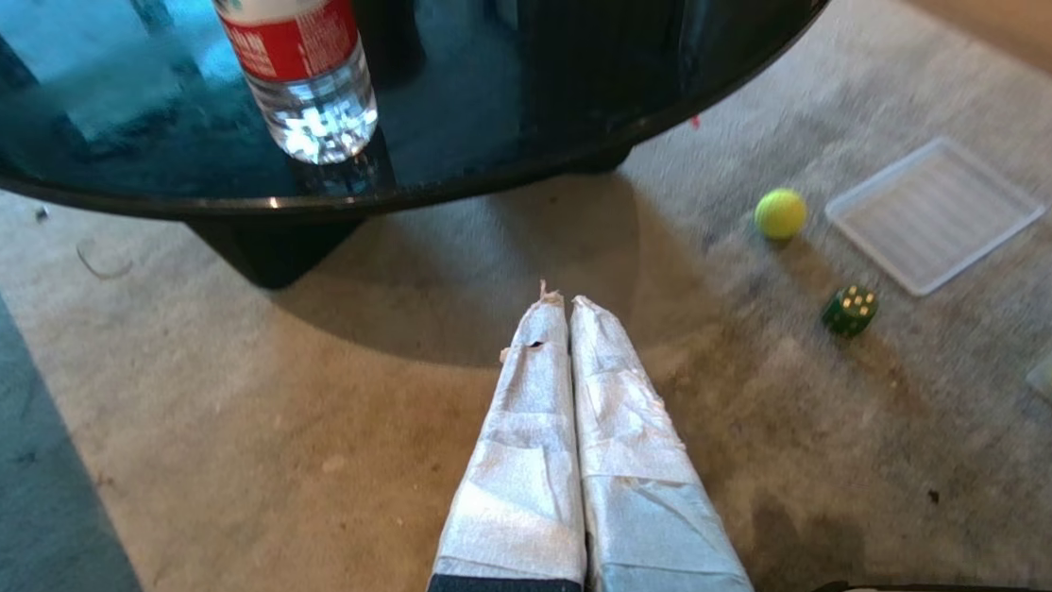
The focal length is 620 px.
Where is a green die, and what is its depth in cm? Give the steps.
Pixel: (849, 312)
Edge pixels: (835, 333), (866, 288)
Apparent span = sqrt((866 - 835)^2 + (333 - 288)^2) = 55 px
Real span: about 6.8 cm
Distance = focal length * real span / apparent span = 620 * 6.8 / 55 = 76.7 cm
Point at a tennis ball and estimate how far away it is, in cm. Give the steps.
Pixel: (782, 206)
Edge pixels: (755, 214), (805, 214)
Apparent span = 805 - 755 = 50 px
Real span: about 6.8 cm
Distance = focal length * real span / apparent span = 620 * 6.8 / 50 = 84.3 cm
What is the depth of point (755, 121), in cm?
100.2
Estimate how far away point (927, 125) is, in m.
0.99
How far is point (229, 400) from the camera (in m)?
0.78
